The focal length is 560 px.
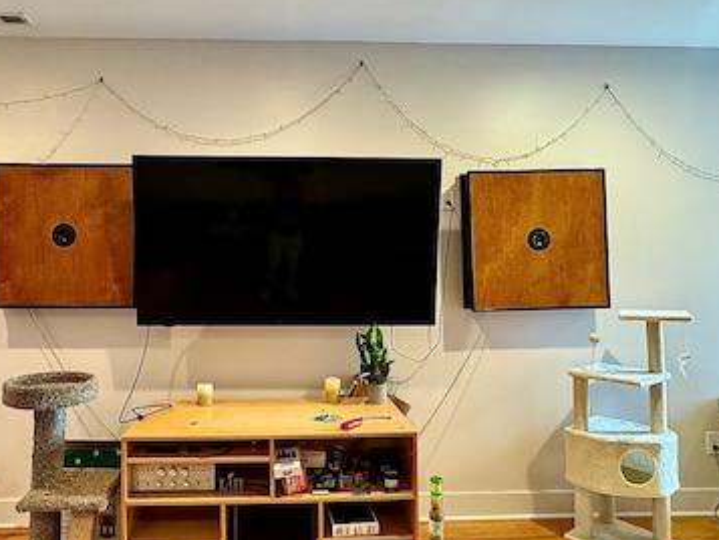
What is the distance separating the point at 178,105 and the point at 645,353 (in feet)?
8.96

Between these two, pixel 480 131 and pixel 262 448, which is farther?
pixel 480 131

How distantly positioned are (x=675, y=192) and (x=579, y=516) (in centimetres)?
173

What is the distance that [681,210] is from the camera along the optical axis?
3.15 meters

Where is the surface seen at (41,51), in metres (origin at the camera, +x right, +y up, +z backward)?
(-1.63, 1.12, -2.63)

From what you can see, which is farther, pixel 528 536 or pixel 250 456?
pixel 528 536

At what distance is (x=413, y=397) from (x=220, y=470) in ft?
3.60

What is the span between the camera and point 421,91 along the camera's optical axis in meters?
2.94

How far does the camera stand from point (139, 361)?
2704 millimetres

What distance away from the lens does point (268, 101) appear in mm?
2806

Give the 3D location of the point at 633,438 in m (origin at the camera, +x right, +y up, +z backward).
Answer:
(1.18, -0.73, -2.63)

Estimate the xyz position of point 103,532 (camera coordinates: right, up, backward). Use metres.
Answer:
(-1.13, -1.15, -2.38)

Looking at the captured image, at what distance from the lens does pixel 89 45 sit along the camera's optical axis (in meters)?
2.67

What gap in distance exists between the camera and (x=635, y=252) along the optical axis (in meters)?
3.12

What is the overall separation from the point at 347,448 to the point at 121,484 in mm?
932

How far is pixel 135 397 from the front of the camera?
8.88ft

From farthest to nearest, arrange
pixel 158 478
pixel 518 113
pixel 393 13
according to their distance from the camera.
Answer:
pixel 518 113, pixel 393 13, pixel 158 478

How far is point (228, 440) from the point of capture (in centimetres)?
219

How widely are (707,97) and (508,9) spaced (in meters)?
1.34

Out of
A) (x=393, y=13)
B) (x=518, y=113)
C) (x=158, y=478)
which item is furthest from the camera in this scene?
(x=518, y=113)

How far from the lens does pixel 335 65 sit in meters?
2.86

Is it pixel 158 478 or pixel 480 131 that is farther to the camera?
pixel 480 131

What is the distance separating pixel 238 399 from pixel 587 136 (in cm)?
227
